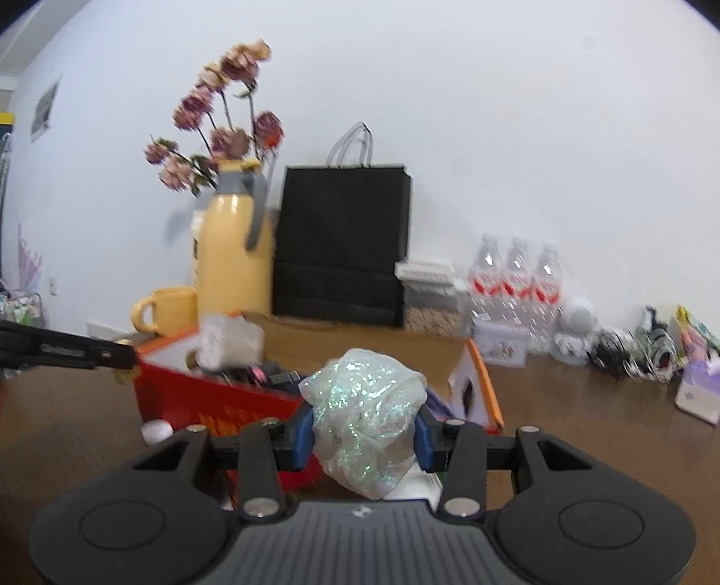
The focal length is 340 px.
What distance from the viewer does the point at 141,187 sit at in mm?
896

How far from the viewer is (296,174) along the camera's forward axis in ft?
2.14

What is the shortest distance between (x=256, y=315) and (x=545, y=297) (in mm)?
522

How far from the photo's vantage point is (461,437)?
3.31 inches

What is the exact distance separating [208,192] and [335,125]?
38.6 cm

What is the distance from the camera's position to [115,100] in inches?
35.04

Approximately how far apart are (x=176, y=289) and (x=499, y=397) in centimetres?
61.6

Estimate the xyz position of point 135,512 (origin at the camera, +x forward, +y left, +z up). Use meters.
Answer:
(0.043, 0.042, -0.039)

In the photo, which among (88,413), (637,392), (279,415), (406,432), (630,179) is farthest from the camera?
(630,179)

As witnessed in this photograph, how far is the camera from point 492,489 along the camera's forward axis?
228 mm

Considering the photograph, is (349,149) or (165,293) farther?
(349,149)

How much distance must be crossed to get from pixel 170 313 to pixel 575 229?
0.82m

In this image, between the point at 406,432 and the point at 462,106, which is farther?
the point at 462,106

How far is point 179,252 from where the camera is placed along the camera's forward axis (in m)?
0.88

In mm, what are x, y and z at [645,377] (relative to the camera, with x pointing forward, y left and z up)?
(490, -575, -153)

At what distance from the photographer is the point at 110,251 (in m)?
0.97

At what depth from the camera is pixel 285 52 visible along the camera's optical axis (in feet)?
2.35

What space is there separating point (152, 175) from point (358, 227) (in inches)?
29.00

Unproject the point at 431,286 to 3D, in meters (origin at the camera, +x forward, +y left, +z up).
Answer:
(0.563, -0.120, 0.010)

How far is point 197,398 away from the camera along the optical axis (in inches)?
9.87

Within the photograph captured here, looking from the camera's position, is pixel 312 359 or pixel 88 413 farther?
pixel 312 359

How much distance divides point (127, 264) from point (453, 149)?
102.5cm

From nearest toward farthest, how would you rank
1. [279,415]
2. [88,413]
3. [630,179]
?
[279,415]
[88,413]
[630,179]
